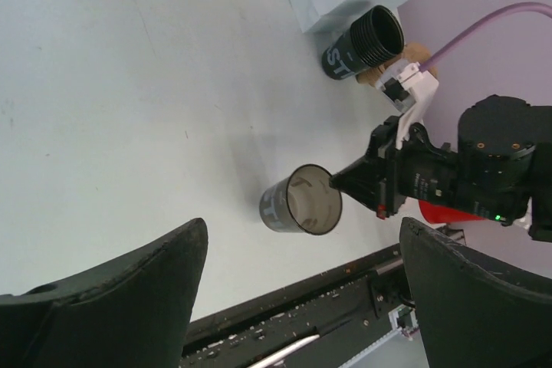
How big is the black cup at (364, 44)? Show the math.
Actual size ≈ 15.4 cm
Opposite edges: (324, 71), (398, 22)
Size in the image = sqrt((398 - 324)^2 + (71 - 22)^2) = 89 px
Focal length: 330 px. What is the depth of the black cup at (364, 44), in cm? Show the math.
Depth = focal length * actual size / size in the image = 330 * 15.4 / 89 = 57.1 cm
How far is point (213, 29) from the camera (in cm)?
49.3
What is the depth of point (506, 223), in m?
0.297
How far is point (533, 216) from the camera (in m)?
0.276
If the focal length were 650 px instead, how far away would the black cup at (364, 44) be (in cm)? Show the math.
Depth = focal length * actual size / size in the image = 650 * 15.4 / 89 = 112.5 cm
